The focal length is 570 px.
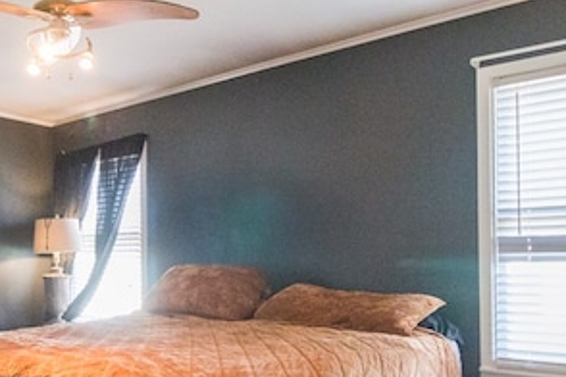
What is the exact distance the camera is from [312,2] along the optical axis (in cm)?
320

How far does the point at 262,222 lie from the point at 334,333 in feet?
4.64

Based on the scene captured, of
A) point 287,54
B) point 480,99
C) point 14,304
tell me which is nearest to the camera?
point 480,99

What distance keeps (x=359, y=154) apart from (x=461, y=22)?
0.86 metres

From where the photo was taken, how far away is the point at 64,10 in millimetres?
2310

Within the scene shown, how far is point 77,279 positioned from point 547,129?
366 cm

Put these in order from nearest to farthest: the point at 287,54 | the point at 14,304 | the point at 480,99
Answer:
1. the point at 480,99
2. the point at 287,54
3. the point at 14,304

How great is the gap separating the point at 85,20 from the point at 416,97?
190cm

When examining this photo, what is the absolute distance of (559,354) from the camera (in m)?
2.97

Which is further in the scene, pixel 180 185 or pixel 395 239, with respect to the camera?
pixel 180 185

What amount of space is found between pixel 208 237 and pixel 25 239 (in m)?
1.91

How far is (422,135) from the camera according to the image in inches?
136

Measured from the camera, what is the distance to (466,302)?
126 inches

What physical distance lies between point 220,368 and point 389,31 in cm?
243

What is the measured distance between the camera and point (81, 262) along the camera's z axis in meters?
4.81

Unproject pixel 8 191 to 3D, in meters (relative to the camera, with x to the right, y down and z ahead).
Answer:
(-2.43, 0.01, 4.78)

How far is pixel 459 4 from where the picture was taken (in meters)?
3.35

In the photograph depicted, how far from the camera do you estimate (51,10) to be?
2.29 meters

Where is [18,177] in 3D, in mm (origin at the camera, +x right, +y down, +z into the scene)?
(-2381, -106, 4878)

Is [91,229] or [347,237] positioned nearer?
[347,237]

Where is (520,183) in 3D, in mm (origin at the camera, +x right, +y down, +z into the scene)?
(1160, 0, 3167)

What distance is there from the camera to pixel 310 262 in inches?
146
